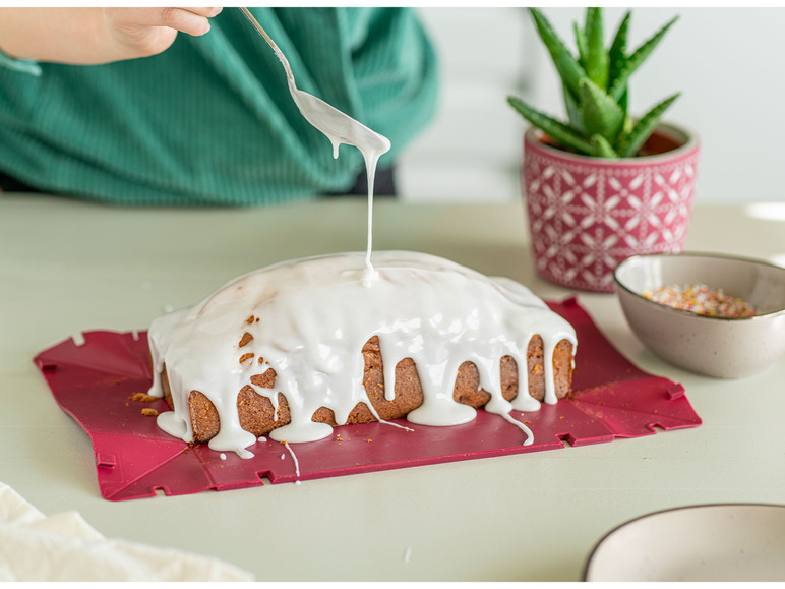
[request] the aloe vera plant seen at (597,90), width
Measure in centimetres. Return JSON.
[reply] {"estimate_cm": 11.8}
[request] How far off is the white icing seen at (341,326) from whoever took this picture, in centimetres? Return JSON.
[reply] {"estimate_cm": 78.0}
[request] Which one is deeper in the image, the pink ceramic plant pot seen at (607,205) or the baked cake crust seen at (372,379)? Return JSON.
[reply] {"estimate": "pink ceramic plant pot"}
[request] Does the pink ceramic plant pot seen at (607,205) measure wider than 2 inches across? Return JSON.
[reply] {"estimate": true}
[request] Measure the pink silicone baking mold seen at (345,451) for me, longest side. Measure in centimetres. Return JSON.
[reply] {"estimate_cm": 35.9}
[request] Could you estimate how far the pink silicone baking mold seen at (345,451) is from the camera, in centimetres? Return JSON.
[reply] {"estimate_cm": 76.6}
